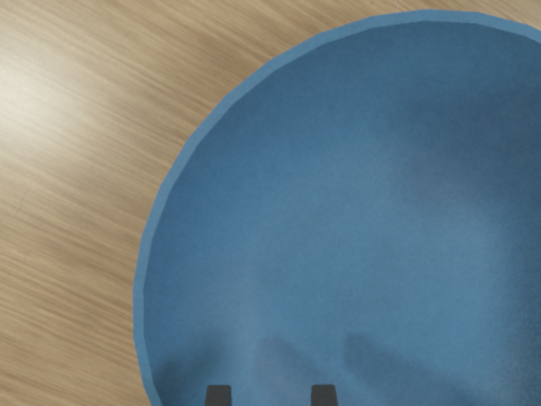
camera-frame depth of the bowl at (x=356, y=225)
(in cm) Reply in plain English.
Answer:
Along the camera's viewing axis, the bowl at (x=356, y=225) is 16.6 cm out.
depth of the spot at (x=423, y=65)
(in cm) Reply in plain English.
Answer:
Along the camera's viewing axis, the spot at (x=423, y=65) is 14.3 cm out.
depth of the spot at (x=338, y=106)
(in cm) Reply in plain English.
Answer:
Along the camera's viewing axis, the spot at (x=338, y=106) is 14.9 cm out.
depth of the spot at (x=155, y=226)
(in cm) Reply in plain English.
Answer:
Along the camera's viewing axis, the spot at (x=155, y=226) is 13.0 cm out.
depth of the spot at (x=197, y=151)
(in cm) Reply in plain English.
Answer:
Along the camera's viewing axis, the spot at (x=197, y=151) is 12.9 cm out.
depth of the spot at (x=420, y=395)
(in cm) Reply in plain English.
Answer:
Along the camera's viewing axis, the spot at (x=420, y=395) is 17.9 cm out.
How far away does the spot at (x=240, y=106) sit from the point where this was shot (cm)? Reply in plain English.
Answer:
The spot at (x=240, y=106) has a depth from the camera of 12.9 cm.
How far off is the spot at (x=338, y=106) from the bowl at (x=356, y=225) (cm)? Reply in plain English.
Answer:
Taking depth into account, the bowl at (x=356, y=225) and the spot at (x=338, y=106) are 4.3 cm apart.
